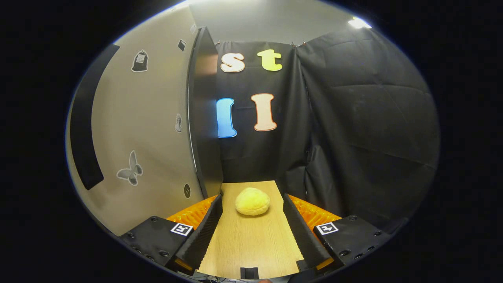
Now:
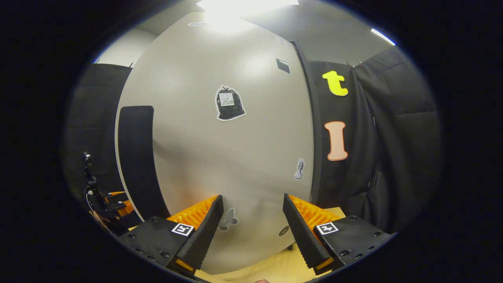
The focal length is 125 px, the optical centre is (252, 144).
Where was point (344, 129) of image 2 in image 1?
[272, 101]
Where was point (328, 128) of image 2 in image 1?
[254, 99]
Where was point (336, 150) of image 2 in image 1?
[263, 121]
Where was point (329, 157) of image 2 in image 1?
[255, 127]
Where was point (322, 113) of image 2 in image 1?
[250, 86]
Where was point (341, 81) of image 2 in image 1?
[276, 58]
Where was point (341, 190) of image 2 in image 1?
[275, 161]
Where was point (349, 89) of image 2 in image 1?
[284, 65]
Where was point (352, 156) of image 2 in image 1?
[284, 128]
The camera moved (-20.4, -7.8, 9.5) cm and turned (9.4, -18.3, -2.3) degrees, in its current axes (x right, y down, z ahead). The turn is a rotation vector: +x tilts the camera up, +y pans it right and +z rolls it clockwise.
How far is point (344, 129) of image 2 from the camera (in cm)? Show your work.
In image 1: (272, 101)
Lens distortion: too large to triangulate
Depth by eye: about 65.0 cm
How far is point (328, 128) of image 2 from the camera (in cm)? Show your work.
In image 1: (254, 99)
Lens distortion: too large to triangulate
Depth by eye: about 68.0 cm
